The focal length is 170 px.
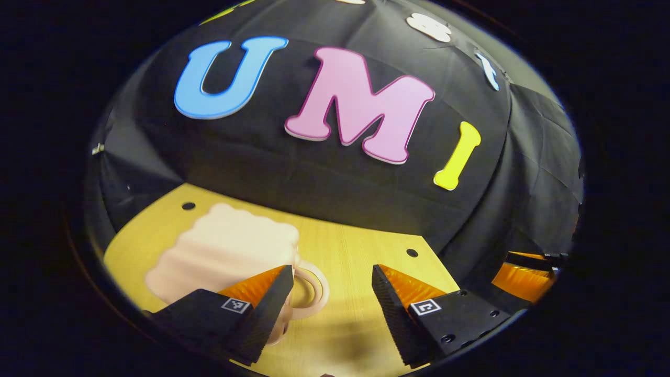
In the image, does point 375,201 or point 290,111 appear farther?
point 375,201

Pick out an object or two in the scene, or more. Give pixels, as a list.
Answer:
- small pale pink suitcase (225,252)
- wooden table (345,252)

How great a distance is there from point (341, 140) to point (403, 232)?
0.526 m

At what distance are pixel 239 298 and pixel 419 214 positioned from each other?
0.668 m

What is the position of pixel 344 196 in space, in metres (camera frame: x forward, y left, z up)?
(0.536, -0.019, -0.015)

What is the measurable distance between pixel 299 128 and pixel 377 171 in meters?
0.261

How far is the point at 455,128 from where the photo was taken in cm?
41.2

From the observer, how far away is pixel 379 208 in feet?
1.911

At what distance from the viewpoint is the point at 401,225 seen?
2.127 ft

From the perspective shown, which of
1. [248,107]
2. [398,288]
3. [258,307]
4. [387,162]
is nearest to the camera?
[258,307]

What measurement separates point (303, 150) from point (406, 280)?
16.10 inches

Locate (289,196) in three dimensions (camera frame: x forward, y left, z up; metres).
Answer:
(0.529, 0.157, -0.015)

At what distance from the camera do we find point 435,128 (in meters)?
0.413

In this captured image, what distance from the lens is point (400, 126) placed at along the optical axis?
1.306 ft

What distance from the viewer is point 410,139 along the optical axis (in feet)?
1.403

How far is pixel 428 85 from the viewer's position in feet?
1.083

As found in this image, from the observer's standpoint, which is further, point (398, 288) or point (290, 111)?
point (290, 111)

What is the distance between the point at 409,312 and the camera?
2.38 inches
